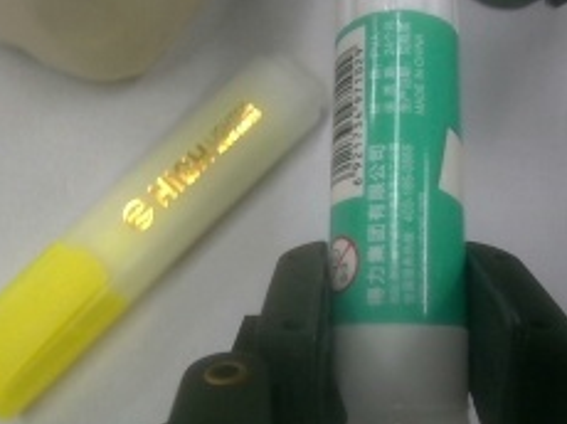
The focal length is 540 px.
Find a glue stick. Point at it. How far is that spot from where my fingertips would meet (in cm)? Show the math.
Where the fingertips would meet: pixel (388, 289), depth ≈ 11.4 cm
Glue stick: pixel (398, 242), depth ≈ 7.7 cm
Ahead = object depth − fingertip depth = 7.7 − 11.4 = -3.7 cm
Right of the fingertips ≈ -0.2 cm
Down from the fingertips ≈ -0.9 cm
Straight-line distance = √(ahead² + right² + down²) = √((-3.7)² + (-0.2)² + (-0.9)²) = 3.8 cm
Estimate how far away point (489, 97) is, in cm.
18.0
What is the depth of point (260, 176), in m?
0.156
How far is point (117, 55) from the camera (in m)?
0.142
